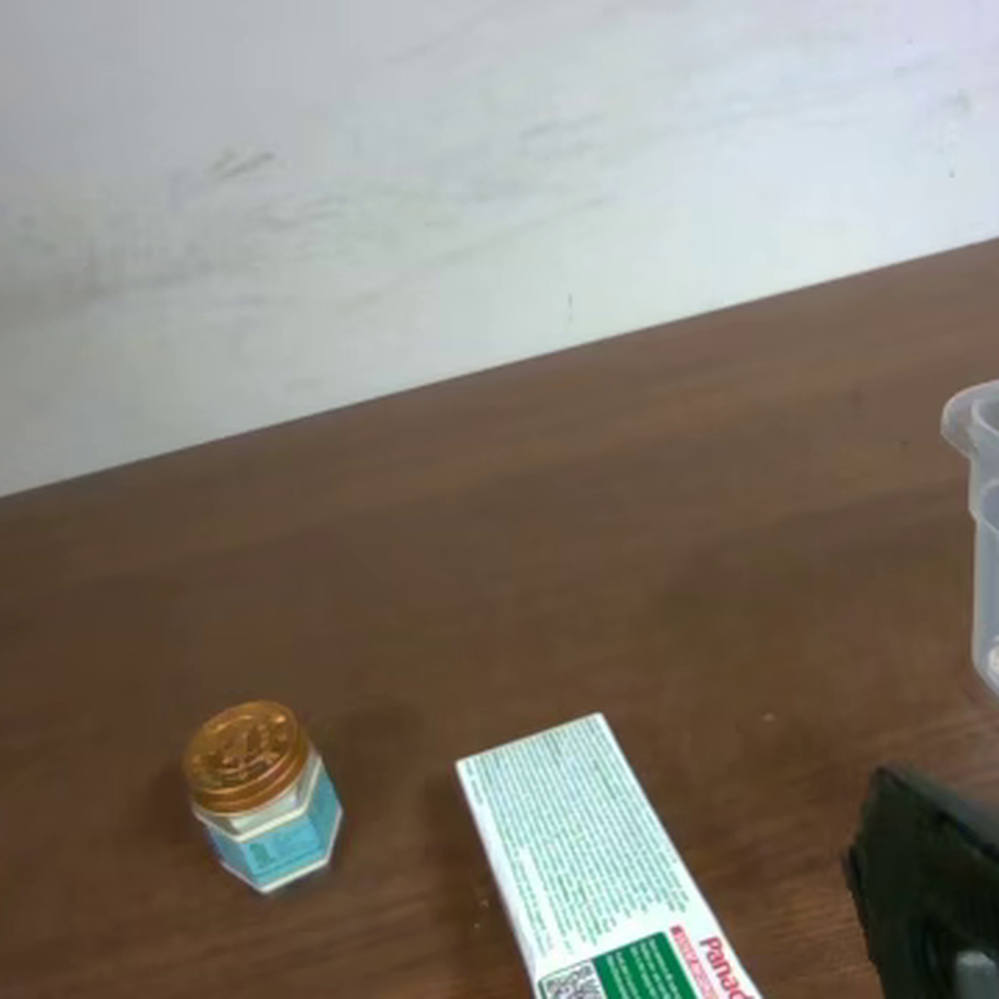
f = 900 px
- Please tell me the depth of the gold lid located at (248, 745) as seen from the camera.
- 28.8 cm.
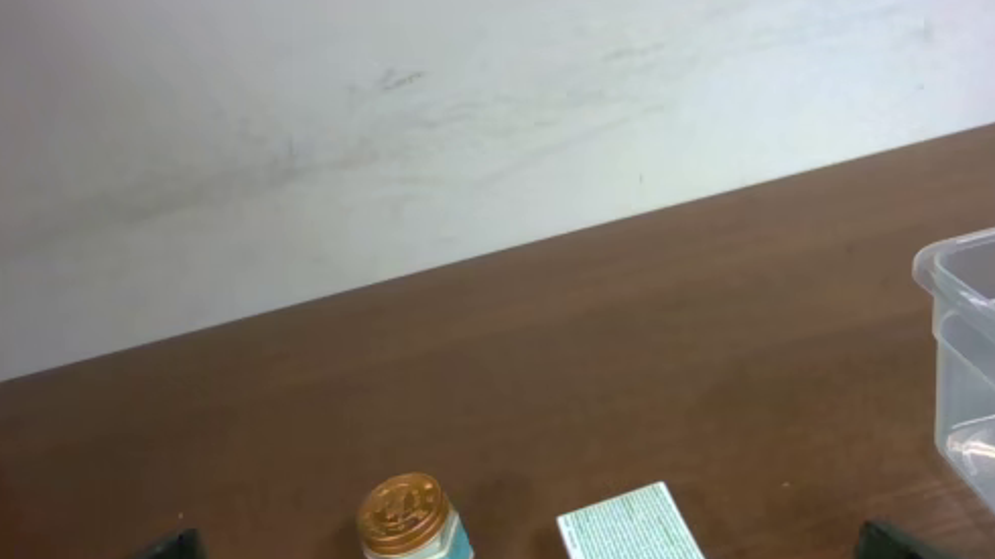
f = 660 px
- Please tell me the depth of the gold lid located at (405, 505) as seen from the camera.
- 28.7 cm.
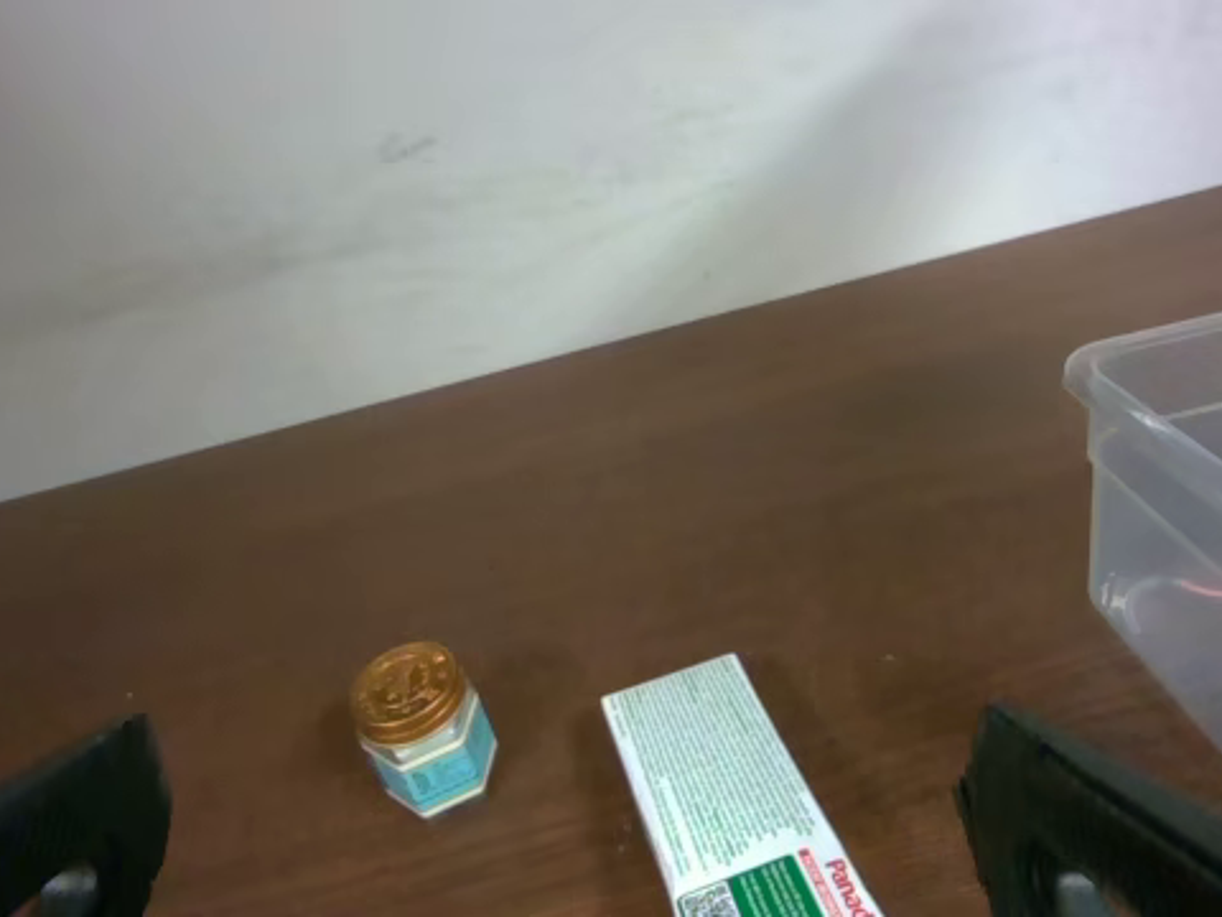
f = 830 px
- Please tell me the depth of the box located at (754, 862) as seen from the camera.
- 22.1 cm.
